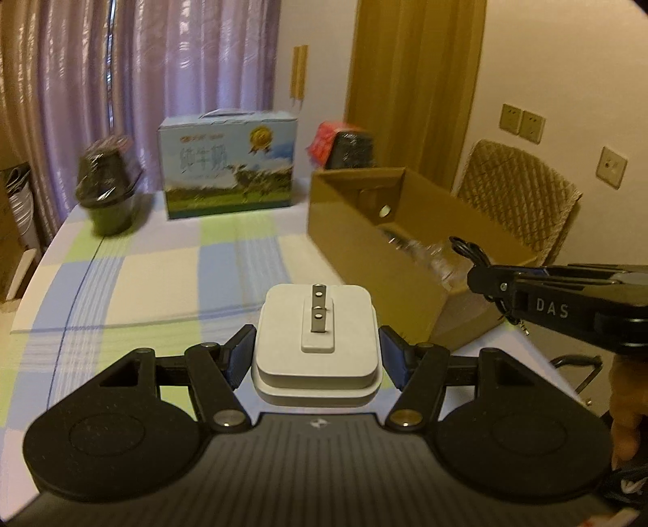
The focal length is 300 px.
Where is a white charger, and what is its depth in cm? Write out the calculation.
Location: (318, 344)
Endpoints: (255, 344), (379, 347)
Apparent span = sqrt((379 - 255)^2 + (347 - 344)^2) = 124 px
Real span ≈ 5.5 cm
Depth = focal length * real span / apparent span = 300 * 5.5 / 124 = 13.3 cm
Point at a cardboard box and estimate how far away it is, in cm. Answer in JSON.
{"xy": [221, 161], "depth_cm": 55.4}
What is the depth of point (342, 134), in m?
0.602
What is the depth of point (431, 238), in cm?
56.0
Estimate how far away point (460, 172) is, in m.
1.017
